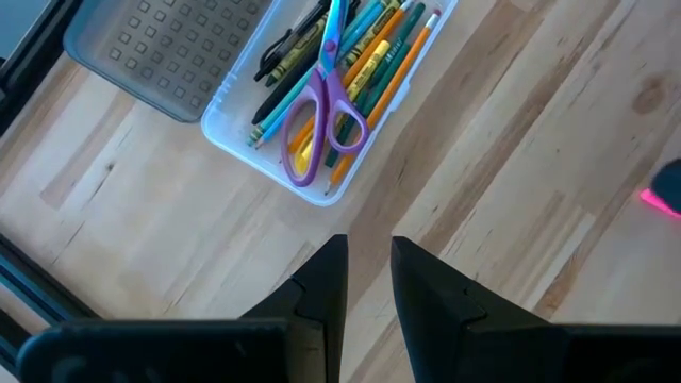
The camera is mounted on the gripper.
What's the distance from my viewpoint to the spot at pixel (543, 288)? Reply in plain English.
28.6 centimetres, roughly.
Guess how far the spot at pixel (389, 45) is from the lens. Reply in plain English.
Depth: 30.6 centimetres.
When you look at this photo, can you tell me which of the two, the spot at pixel (161, 139) or the spot at pixel (461, 301), is positioned farther away from the camera that took it? Reply in plain English.
The more distant is the spot at pixel (161, 139).
